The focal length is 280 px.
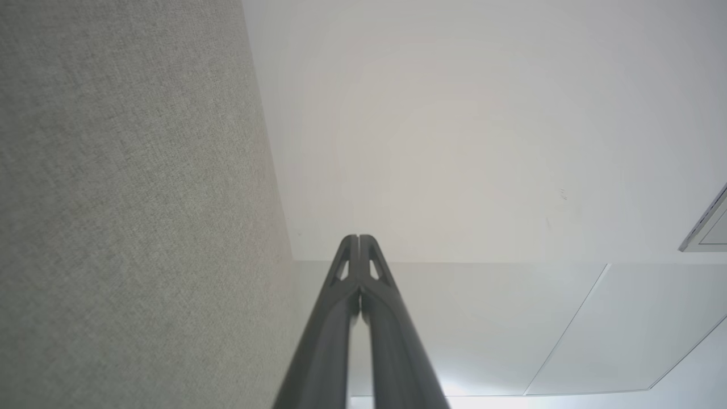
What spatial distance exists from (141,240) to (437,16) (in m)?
0.514

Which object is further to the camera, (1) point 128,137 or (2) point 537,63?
(2) point 537,63

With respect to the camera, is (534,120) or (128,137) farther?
(534,120)

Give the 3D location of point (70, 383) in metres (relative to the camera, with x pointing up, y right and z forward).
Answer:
(-0.086, -0.134, 0.118)

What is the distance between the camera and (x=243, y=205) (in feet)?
0.936

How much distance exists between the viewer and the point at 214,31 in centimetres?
24.1

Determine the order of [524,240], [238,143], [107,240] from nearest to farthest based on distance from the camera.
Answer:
[107,240] < [238,143] < [524,240]

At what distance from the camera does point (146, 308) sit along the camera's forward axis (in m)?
0.160

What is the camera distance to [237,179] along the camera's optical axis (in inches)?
10.70

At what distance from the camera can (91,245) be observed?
12.9 centimetres

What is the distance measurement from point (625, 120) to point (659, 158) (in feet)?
0.450

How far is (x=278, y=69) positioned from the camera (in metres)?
0.543

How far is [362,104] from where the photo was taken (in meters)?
0.552

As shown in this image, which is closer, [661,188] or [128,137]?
[128,137]

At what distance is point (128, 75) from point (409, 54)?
45.7cm

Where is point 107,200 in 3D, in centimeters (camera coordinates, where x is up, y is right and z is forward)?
(-0.2, -12.9, 13.7)

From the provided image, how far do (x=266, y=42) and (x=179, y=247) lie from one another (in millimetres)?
471

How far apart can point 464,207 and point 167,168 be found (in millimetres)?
613

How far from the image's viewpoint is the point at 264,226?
342mm

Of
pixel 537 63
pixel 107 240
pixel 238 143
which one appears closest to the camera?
pixel 107 240

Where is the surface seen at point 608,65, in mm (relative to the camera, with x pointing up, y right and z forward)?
(229, 426, 465)

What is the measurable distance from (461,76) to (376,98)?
162mm

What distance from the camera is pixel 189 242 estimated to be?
7.73 inches
